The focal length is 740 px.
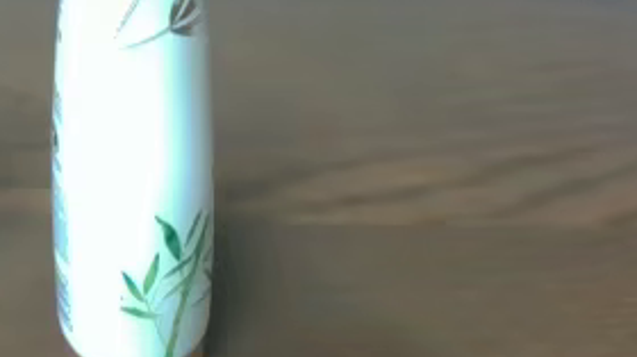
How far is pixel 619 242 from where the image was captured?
13.21 inches

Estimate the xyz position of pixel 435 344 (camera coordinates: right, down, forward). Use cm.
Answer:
(4.1, 6.0, 27.8)

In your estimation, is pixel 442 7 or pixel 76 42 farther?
pixel 442 7

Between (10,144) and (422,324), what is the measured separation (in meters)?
0.196

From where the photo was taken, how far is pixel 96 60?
0.161 metres

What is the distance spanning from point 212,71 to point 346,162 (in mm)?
92

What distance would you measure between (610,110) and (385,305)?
18.6cm

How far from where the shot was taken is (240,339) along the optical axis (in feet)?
0.865

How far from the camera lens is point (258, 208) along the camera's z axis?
12.50 inches

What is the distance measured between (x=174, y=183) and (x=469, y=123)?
9.07 inches

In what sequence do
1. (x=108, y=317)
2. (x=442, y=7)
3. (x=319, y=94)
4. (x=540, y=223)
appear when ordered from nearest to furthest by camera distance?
(x=108, y=317), (x=540, y=223), (x=319, y=94), (x=442, y=7)

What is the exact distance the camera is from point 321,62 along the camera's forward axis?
1.341 ft

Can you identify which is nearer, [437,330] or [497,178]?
[437,330]

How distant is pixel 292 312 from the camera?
277mm

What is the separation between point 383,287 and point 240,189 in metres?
0.076

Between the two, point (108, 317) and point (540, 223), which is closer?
point (108, 317)

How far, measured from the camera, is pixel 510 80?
1.375ft

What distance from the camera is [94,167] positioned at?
0.574ft

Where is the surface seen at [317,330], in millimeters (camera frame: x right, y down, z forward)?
(-1, 56, 273)

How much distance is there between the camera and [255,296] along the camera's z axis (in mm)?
281

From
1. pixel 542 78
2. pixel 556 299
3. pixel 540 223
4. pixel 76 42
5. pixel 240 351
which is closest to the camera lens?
pixel 76 42

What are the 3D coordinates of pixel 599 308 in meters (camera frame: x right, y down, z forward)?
(0.104, 0.050, 0.305)

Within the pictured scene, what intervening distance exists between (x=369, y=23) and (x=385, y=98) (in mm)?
71
